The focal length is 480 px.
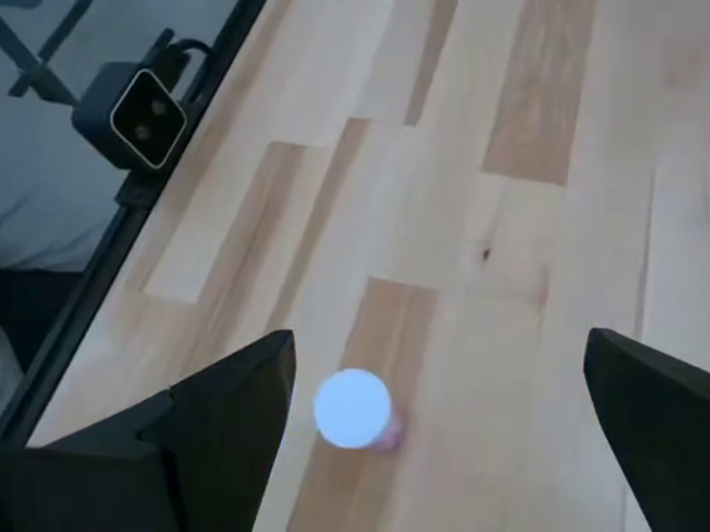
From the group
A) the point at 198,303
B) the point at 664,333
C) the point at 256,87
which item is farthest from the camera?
the point at 256,87

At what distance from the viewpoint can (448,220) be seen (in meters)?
0.25

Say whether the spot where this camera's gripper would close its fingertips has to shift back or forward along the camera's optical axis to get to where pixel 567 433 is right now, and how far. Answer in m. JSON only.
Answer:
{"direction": "forward", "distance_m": 0.092}

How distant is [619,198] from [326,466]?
0.20m

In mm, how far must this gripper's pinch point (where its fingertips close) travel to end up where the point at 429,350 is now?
123

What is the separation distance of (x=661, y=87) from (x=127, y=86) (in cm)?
29.9

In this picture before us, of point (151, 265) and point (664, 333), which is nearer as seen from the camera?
point (664, 333)

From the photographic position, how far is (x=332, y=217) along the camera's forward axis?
269 mm

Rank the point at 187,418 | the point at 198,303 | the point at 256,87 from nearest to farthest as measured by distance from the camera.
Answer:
the point at 187,418 < the point at 198,303 < the point at 256,87

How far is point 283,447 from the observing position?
224 mm

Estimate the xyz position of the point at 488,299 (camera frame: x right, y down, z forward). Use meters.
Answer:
(0.066, 0.016, 0.231)

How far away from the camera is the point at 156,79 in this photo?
280mm

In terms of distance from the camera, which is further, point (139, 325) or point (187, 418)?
point (139, 325)

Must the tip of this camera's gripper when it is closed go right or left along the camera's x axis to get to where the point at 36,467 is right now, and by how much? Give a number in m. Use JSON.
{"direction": "left", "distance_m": 0.047}

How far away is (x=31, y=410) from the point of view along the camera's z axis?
256mm

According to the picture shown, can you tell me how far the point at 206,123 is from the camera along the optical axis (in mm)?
318

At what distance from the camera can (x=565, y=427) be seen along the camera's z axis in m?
0.20

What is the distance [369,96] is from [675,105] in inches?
7.07

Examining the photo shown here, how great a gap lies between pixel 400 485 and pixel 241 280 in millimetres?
132

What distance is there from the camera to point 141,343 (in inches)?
10.26

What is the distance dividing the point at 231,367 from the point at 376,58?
0.28 metres

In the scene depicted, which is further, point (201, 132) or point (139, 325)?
point (201, 132)

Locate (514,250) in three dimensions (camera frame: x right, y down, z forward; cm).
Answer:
(8.2, -0.8, 23.9)

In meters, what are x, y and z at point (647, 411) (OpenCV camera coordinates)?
(0.051, 0.025, 0.078)

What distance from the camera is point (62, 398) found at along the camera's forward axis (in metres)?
0.26

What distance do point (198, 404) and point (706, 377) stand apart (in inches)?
3.19

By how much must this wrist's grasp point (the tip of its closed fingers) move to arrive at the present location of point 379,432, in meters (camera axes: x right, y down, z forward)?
(-0.012, 0.037, 0.052)
